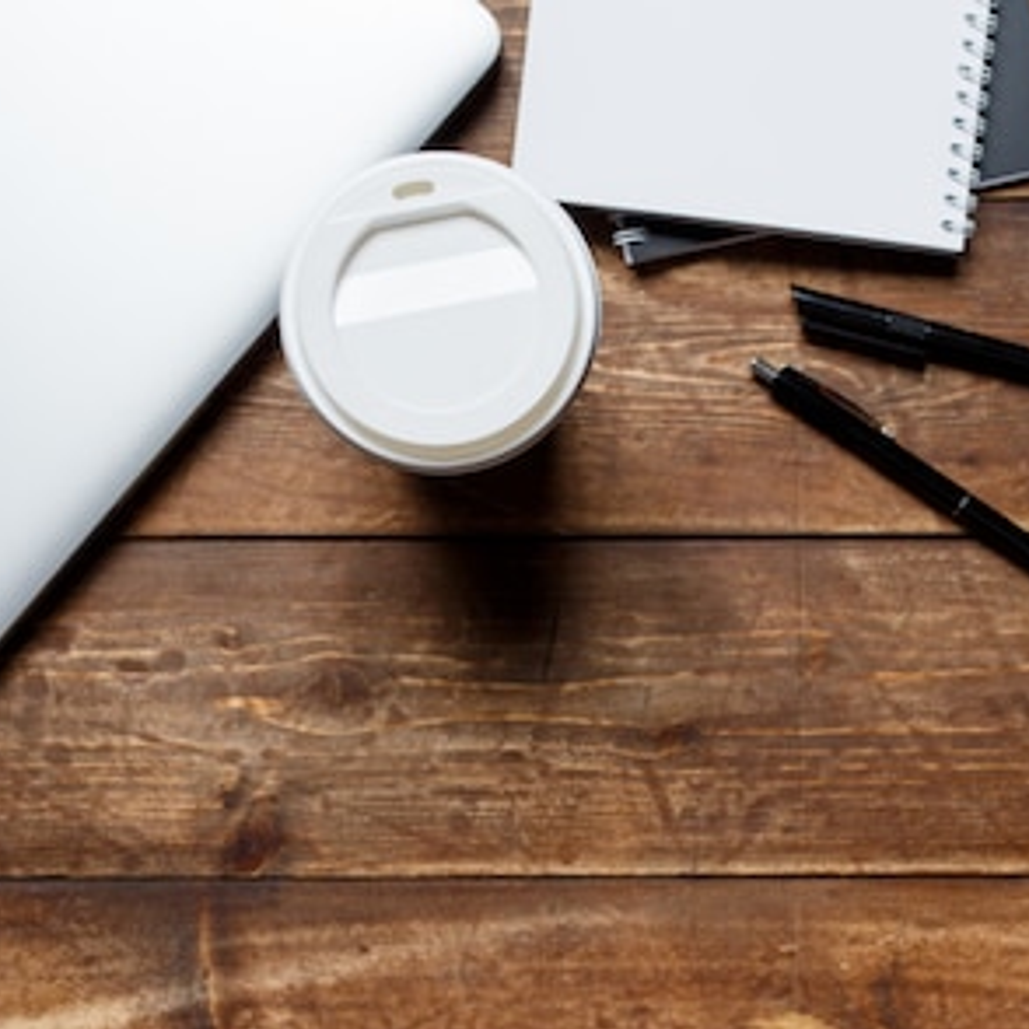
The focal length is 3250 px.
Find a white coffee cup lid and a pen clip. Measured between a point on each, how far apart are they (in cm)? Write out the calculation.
White coffee cup lid: at (442, 313), depth ≈ 95.0 cm
Pen clip: at (862, 327), depth ≈ 102.3 cm
Gap in the image plane ≈ 12.5 cm
Depth gap = 102.3 − 95.0 = 7.3 cm
Straight-line distance = √(gap in the image plane² + depth gap²) = √(12.5² + 7.3²) = 14.5 cm
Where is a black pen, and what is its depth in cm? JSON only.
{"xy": [981, 355], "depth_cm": 102.3}
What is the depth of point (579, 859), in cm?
102.3
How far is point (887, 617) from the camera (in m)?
1.03
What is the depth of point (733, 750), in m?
1.02
